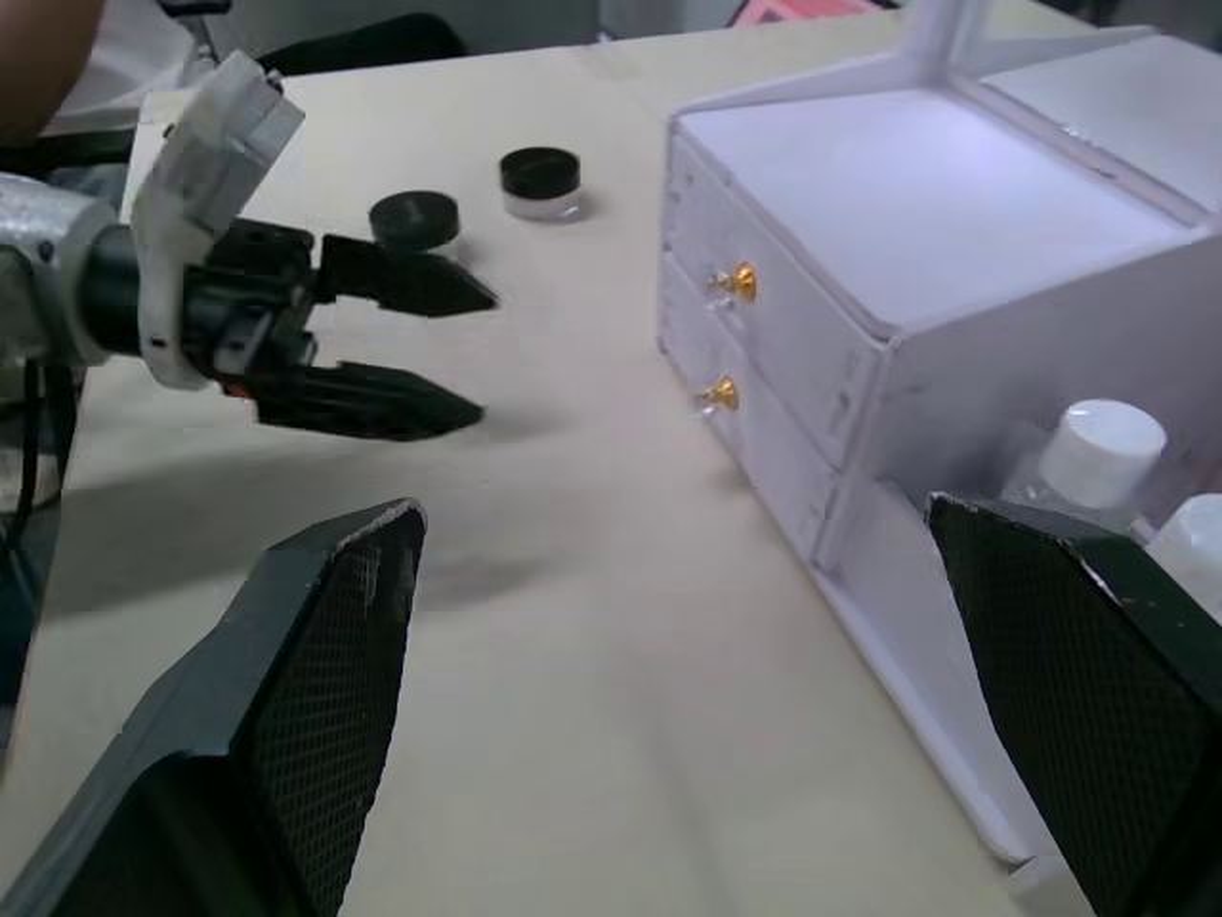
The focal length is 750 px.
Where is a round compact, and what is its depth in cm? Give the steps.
Pixel: (541, 176)
Edge pixels: (503, 184), (579, 184)
Apparent size = 579 − 503 = 76 px
True size ≈ 5.0 cm
Depth = focal length × true size ÷ apparent size = 750 × 5.0 ÷ 76 = 49.3 cm
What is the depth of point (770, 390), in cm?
28.4
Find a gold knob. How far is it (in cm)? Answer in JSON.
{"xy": [739, 285], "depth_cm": 27.8}
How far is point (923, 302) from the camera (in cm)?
21.8
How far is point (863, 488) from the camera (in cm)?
25.3
